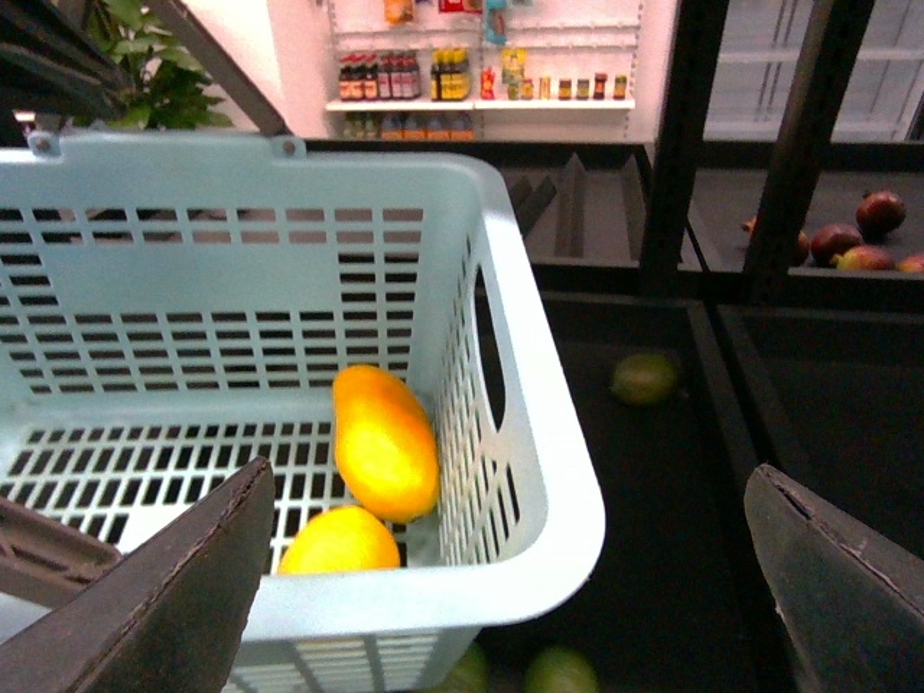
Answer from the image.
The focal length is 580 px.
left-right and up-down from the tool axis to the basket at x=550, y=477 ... Right 19 mm; down 54 mm
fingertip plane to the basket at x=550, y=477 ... 60 mm
